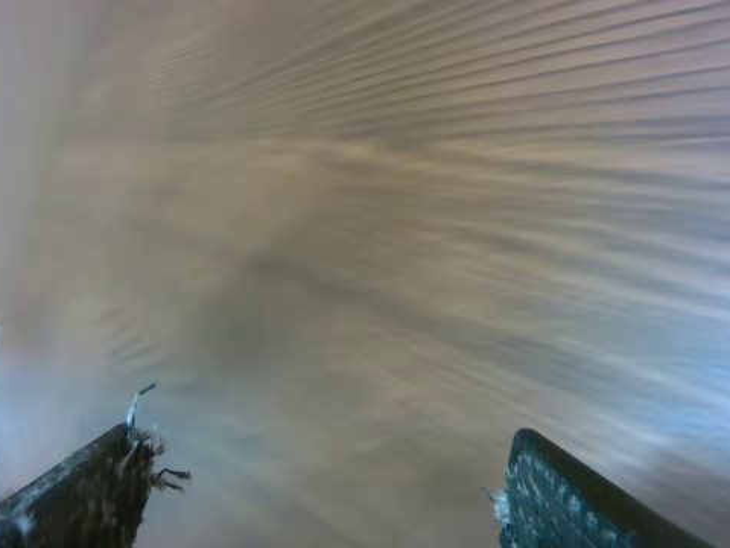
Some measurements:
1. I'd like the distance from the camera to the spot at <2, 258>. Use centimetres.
74
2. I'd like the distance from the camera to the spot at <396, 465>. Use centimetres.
19
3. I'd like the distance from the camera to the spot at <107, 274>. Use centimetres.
45
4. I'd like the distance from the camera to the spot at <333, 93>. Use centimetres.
28
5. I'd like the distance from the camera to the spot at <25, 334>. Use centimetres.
60
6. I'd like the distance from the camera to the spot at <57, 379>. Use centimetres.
47
